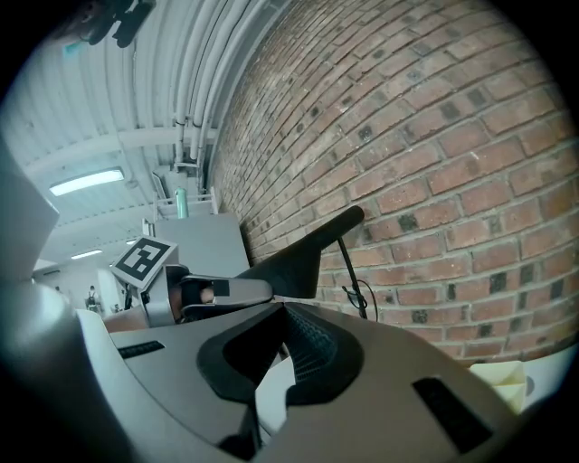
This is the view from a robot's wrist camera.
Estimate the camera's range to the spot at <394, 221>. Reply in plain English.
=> I'd estimate 0.261 metres.
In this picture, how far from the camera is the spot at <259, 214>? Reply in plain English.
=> Its depth is about 0.732 metres.
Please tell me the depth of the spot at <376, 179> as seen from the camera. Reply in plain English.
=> Somewhere near 0.274 metres.
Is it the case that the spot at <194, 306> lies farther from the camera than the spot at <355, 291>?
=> No.
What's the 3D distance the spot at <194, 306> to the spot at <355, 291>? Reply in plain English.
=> It comes to 0.309 metres.
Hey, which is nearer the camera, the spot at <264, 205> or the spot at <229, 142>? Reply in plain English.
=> Pretty sure it's the spot at <264, 205>.
